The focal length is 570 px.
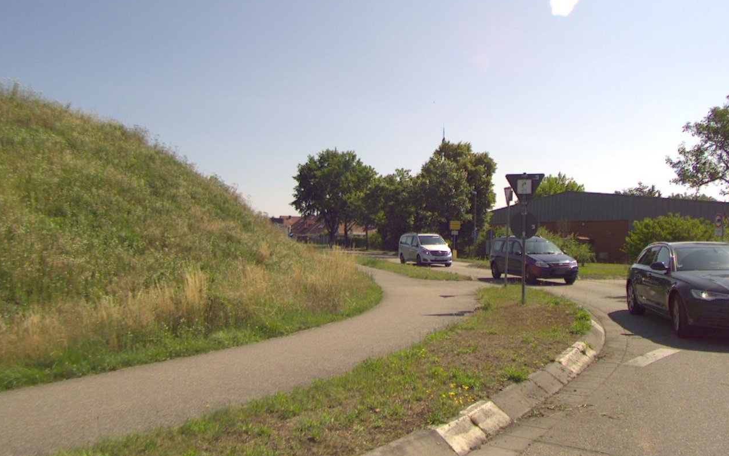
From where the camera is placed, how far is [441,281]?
2044 centimetres

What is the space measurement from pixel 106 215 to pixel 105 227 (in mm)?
605

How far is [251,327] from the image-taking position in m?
8.72

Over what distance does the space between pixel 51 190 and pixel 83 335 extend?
188 inches

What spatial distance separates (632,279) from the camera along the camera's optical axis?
1231 cm

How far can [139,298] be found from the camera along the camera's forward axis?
8034 mm

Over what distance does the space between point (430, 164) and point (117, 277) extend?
143ft

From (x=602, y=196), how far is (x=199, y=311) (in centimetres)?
5303

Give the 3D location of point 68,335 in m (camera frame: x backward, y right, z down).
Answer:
(-6.75, -3.55, 1.24)

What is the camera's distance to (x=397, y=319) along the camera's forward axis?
10.5m

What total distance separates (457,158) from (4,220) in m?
52.0

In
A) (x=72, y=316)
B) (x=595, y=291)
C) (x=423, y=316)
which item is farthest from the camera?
(x=595, y=291)

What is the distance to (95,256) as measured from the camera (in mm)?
9275

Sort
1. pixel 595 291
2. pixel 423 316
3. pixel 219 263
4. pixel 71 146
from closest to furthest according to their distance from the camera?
pixel 423 316 → pixel 219 263 → pixel 71 146 → pixel 595 291

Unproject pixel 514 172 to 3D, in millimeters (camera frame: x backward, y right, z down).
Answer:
(-12749, 3324, -1178)

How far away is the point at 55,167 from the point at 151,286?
405cm

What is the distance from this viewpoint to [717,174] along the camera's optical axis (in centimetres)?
1709

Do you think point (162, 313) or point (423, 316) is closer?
point (162, 313)

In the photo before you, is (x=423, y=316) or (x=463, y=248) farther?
(x=463, y=248)

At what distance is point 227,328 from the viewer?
8.53 meters

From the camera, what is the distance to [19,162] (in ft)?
36.3

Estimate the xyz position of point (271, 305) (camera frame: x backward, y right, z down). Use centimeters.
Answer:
(-1008, -166, 132)
